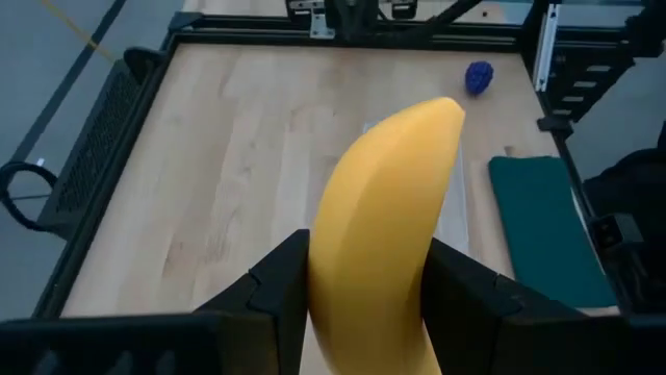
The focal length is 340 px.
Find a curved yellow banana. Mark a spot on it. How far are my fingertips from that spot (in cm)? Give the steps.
Where the fingertips would meet: at (367, 249), depth ≈ 11.0 cm
Curved yellow banana: at (380, 204), depth ≈ 7.6 cm
Ahead = object depth - fingertip depth = 7.6 - 11.0 = -3.4 cm
Right of the fingertips ≈ 0.0 cm
Down from the fingertips ≈ -1.6 cm
Total distance = sqrt(ahead^2 + right^2 + down^2) = sqrt((-3.4)^2 + 0.0^2 + (-1.6)^2) = 3.8 cm
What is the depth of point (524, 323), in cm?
5.4
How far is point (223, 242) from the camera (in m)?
0.47
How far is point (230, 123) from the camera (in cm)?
58.8
